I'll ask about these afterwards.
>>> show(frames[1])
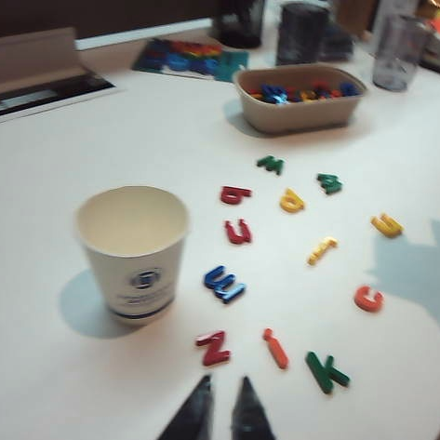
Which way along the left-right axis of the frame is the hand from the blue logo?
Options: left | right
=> right
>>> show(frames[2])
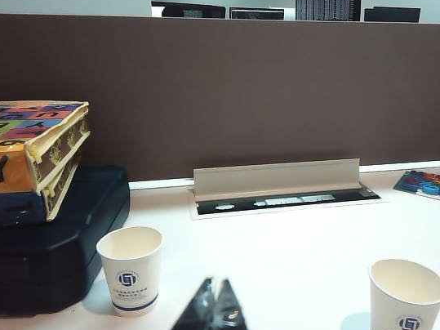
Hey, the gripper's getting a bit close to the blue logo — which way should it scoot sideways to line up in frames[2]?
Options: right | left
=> right
